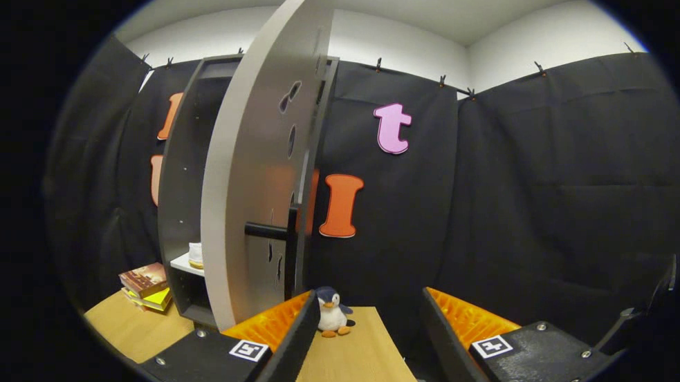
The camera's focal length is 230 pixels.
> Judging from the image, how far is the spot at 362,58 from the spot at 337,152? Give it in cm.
94.0
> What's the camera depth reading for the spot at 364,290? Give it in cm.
94.6
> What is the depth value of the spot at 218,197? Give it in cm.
10.8
